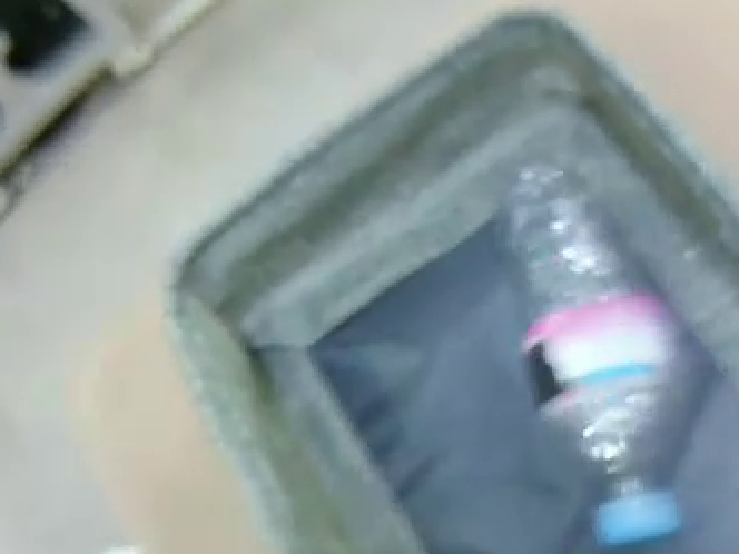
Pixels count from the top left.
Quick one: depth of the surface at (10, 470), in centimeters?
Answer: From where the picture was taken, the surface at (10, 470) is about 165.5 cm away.
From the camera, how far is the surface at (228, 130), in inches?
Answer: From where the picture was taken, the surface at (228, 130) is about 68.2 in away.
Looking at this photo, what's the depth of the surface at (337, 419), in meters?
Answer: The estimated depth of the surface at (337, 419) from the camera is 0.395 m.
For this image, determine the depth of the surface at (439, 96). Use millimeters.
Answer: Looking through the camera, the surface at (439, 96) is about 372 mm away.
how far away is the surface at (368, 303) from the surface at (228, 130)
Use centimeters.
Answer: The direct distance between the surface at (228, 130) and the surface at (368, 303) works out to 139.3 cm.
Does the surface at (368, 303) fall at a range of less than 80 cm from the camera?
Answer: yes
